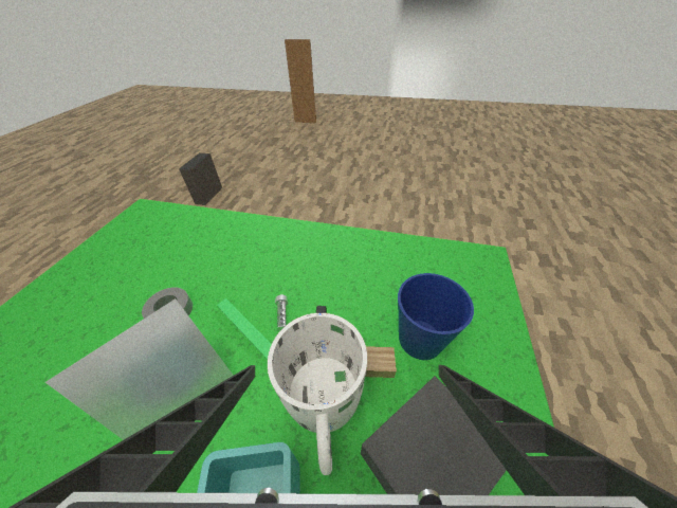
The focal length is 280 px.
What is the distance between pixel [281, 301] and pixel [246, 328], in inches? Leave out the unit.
2
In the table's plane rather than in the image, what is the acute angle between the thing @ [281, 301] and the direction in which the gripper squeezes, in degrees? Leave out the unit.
81
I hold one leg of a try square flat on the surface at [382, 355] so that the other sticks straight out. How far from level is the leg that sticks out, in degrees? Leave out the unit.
90
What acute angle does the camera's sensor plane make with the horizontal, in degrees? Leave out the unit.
45
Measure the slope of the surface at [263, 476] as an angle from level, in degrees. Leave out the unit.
0
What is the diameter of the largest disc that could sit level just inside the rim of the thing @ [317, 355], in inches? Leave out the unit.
3
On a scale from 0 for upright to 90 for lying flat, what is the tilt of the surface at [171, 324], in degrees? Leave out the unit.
19
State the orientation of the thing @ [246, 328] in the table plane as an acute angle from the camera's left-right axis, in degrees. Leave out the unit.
42
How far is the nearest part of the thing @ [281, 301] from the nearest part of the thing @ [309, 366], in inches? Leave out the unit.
2
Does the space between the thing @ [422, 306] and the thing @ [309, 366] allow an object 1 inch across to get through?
yes
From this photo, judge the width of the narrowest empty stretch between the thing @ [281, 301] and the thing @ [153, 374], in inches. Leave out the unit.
3
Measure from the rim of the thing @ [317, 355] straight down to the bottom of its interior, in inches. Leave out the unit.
4
